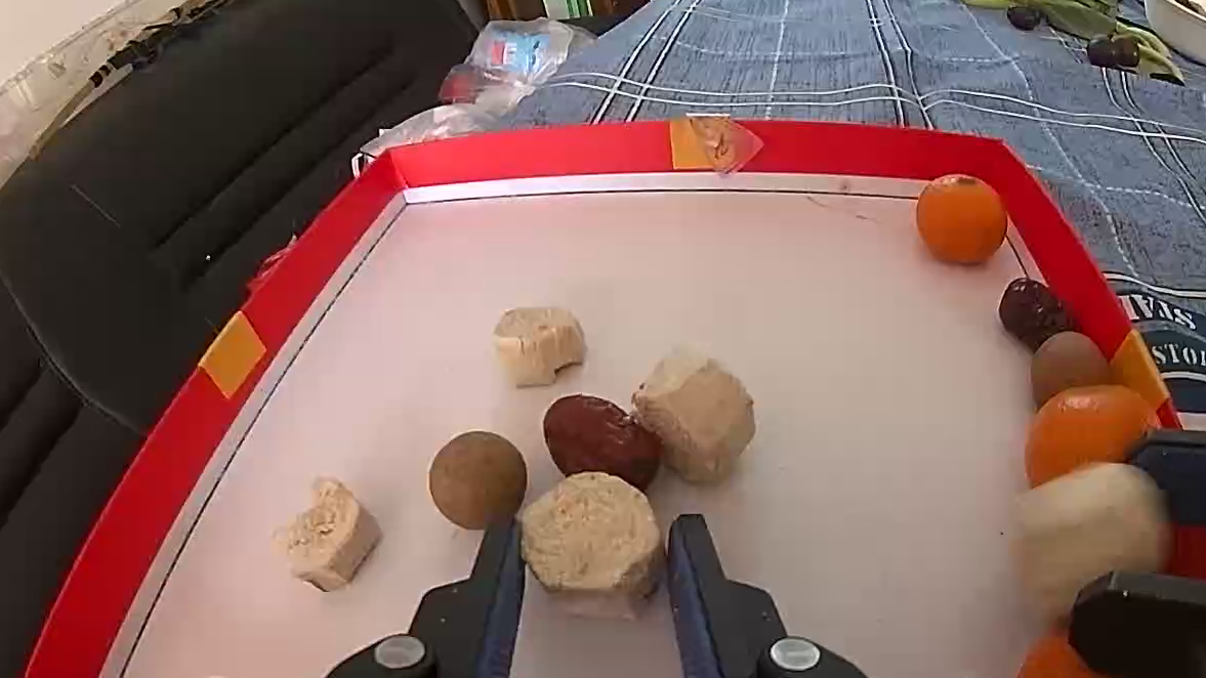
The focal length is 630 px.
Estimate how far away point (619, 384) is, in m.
0.170
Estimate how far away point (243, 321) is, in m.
0.182
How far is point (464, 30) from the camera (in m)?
1.133
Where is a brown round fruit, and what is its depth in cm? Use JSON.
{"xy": [479, 479], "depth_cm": 13.2}
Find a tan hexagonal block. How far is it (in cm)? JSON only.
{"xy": [594, 549], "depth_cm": 11.4}
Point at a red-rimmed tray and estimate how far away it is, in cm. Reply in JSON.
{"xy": [579, 155], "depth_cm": 24.2}
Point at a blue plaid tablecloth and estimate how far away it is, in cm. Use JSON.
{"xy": [804, 42], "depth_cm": 35.6}
